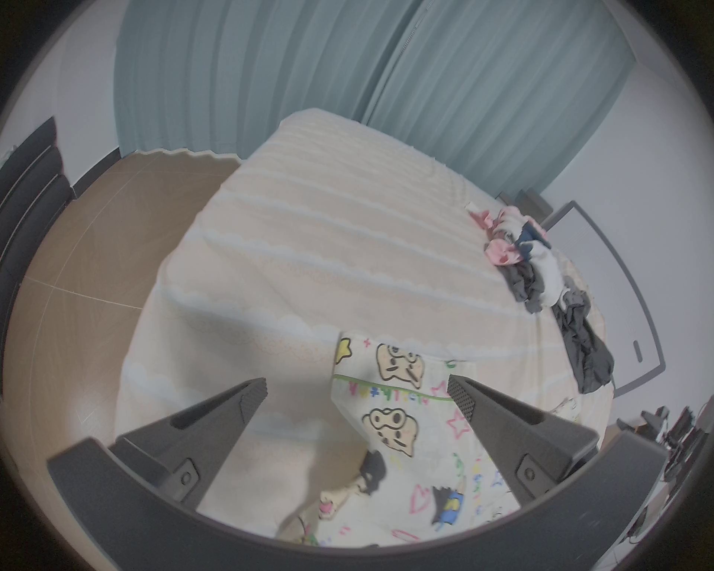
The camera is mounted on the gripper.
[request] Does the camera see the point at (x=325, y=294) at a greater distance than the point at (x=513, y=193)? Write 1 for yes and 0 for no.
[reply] 0
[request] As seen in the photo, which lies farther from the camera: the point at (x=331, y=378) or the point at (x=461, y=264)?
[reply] The point at (x=461, y=264).
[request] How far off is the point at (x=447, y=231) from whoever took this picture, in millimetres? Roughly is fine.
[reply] Approx. 368 millimeters.
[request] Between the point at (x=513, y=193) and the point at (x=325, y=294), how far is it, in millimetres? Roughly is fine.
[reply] Approx. 2099 millimeters.
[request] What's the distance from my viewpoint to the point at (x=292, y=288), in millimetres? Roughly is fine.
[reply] Approx. 174 millimeters.
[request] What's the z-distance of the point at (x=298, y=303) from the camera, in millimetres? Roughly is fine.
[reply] Approx. 168 millimeters.
